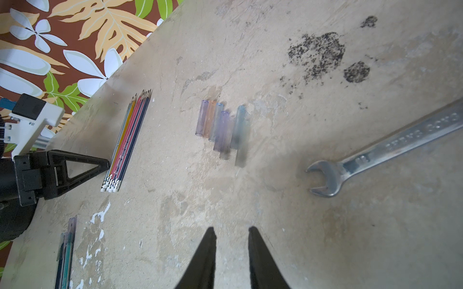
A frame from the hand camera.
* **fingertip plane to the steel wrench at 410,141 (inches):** 1.4
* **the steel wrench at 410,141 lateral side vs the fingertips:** right
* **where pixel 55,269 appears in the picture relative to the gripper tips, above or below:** below
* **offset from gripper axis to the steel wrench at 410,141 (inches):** right 4.7, then up 1.6
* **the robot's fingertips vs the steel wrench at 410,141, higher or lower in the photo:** lower
